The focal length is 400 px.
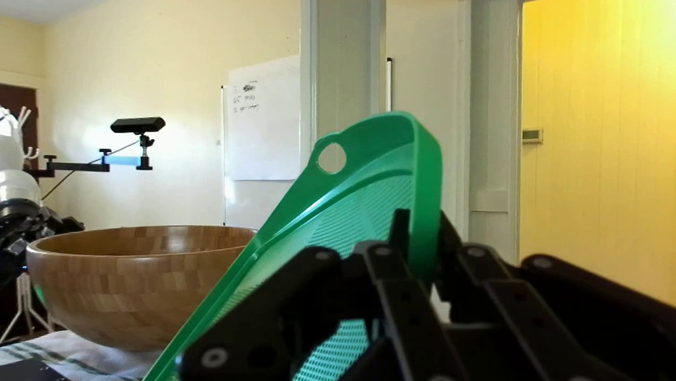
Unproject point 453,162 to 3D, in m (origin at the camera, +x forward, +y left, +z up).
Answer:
(1.608, -0.466, 0.113)

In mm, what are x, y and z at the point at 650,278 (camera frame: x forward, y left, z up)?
(1656, -1303, -366)

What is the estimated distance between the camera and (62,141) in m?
3.278

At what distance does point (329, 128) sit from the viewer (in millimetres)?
828

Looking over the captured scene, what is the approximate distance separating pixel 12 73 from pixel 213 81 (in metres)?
1.968

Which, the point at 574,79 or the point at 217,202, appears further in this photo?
the point at 217,202

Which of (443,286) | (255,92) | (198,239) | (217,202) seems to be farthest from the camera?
(217,202)

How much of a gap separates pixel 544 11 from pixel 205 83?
72.49 inches

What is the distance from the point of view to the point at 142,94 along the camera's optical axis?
2.728 m

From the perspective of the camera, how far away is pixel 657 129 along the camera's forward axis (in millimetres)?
1598

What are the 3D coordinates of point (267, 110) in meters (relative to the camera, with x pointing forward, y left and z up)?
(2.155, 0.383, 0.430)

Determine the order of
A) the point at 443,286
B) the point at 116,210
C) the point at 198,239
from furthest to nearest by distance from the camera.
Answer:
the point at 116,210 → the point at 198,239 → the point at 443,286

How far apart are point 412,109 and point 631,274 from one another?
3.822ft

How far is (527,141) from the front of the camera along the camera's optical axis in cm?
184.2

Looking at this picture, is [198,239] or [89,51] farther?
[89,51]

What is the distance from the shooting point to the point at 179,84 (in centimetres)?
253.6

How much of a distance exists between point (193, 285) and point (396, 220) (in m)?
0.309

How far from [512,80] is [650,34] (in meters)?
0.630

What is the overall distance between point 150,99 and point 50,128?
134.1 centimetres

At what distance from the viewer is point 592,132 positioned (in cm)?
171.2

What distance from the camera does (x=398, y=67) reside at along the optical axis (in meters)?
1.708

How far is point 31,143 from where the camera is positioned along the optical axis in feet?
10.827

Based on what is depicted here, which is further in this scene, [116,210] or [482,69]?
[116,210]
